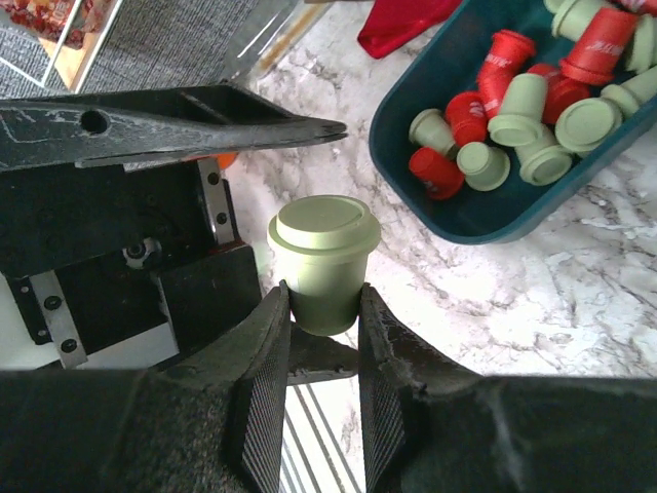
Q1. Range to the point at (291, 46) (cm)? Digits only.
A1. 54.6

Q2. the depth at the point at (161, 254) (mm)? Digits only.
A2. 189

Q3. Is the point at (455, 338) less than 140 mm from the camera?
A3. nope

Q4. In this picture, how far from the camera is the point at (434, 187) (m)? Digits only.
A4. 0.339

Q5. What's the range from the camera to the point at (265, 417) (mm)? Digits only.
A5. 85

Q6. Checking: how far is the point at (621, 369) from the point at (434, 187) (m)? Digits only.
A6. 0.184

